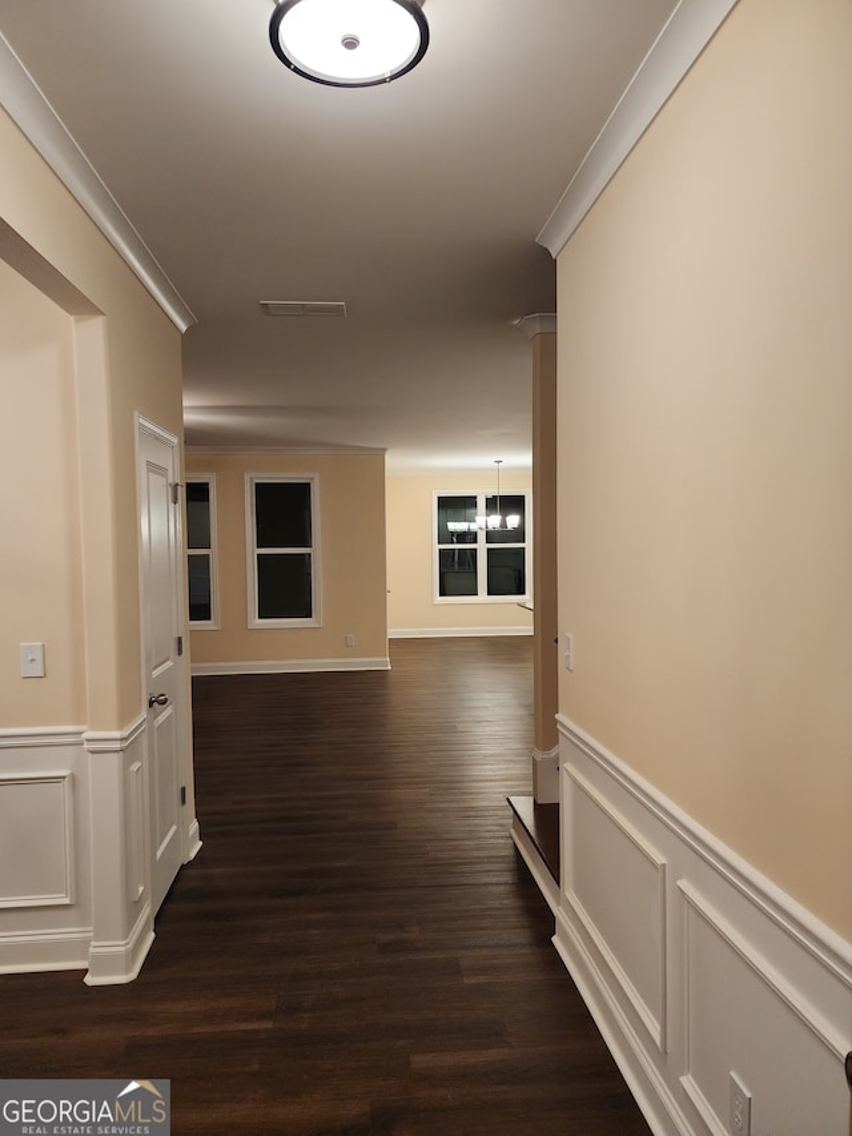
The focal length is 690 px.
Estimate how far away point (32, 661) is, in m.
2.445
